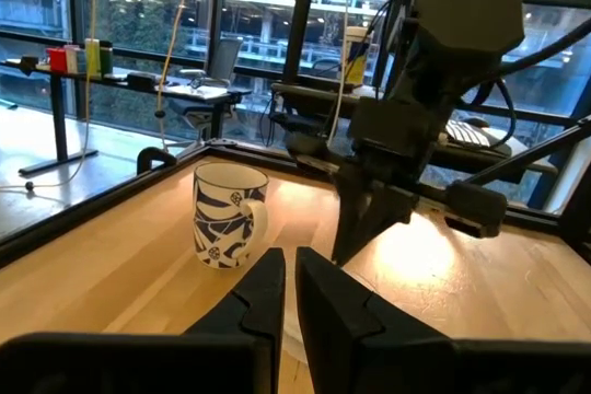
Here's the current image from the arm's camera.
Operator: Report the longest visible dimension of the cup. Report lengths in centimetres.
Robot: around 12.2 centimetres
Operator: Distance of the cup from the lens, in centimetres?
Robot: around 38.1 centimetres
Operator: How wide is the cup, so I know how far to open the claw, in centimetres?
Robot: around 8.0 centimetres
